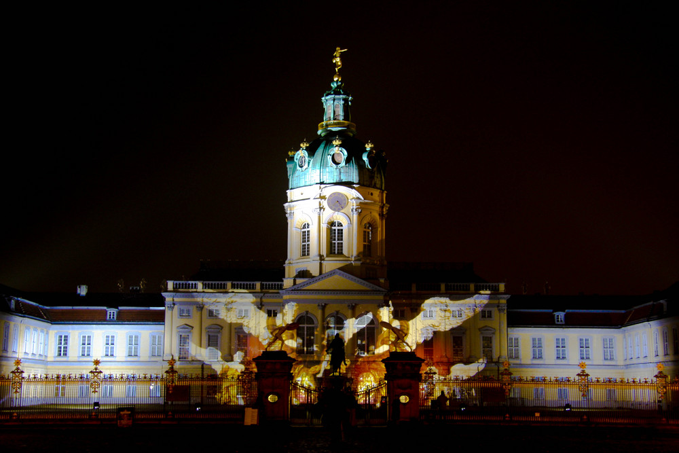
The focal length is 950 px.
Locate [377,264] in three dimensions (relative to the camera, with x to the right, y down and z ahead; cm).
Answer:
(295, 298, 7481)

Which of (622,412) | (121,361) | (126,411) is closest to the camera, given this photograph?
(126,411)

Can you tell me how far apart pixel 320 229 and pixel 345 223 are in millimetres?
2020

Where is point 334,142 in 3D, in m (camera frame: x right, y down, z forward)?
(-0.40, -6.55, 74.25)

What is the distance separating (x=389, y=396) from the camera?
38656 millimetres

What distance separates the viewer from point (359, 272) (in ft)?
241

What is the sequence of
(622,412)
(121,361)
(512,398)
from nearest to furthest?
(622,412), (512,398), (121,361)

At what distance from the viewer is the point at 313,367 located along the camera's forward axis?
69.9m

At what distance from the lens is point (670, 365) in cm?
6638

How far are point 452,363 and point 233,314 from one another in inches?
694

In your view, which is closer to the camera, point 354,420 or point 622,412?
point 354,420

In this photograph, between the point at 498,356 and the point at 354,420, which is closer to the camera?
the point at 354,420

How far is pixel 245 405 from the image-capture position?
41719 millimetres

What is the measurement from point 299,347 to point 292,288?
4.39 m

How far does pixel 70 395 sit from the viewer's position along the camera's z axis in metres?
70.8

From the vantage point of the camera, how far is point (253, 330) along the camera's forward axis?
7488 centimetres

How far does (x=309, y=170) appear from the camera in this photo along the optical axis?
75.3 m

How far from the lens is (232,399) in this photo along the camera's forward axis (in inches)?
2566

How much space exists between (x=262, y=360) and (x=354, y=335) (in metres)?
32.8

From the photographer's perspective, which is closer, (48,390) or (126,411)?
(126,411)

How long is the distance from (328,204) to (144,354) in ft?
64.5

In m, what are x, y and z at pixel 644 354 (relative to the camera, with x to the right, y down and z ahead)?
(23.28, 9.74, 72.81)

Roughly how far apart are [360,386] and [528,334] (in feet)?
59.4
